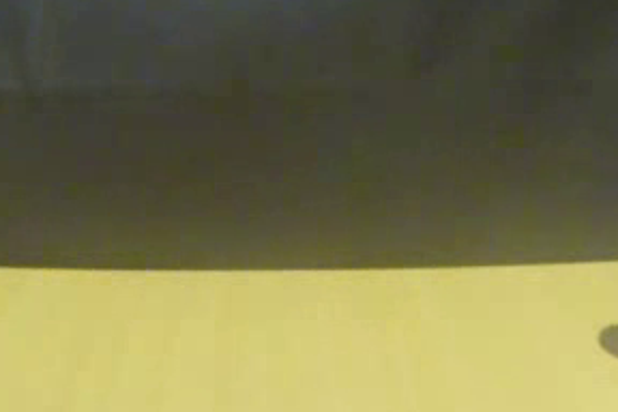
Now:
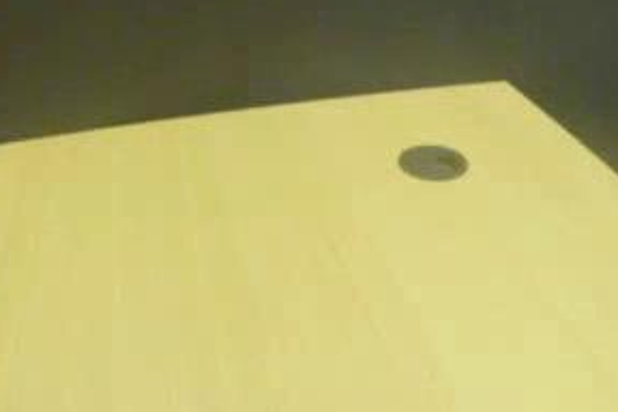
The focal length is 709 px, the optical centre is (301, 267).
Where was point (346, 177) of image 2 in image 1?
[544, 346]
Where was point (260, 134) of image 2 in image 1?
[468, 291]
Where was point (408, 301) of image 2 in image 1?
out of view
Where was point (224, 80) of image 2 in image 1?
[434, 231]
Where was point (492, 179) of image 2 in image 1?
out of view
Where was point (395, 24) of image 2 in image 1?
[603, 192]
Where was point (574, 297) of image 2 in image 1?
out of view
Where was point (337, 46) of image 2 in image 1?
[547, 209]
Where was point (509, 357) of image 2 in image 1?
out of view
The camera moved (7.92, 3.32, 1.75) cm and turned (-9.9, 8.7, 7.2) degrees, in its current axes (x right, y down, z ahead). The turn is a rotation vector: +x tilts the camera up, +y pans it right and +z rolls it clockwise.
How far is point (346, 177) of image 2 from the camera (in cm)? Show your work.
Match in image 1: (544, 346)
Lens distortion: too large to triangulate
Depth by eye ≈ 50.4 cm
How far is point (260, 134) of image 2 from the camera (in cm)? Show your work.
Match in image 1: (468, 291)
Lens distortion: too large to triangulate
Depth by eye ≈ 57.6 cm
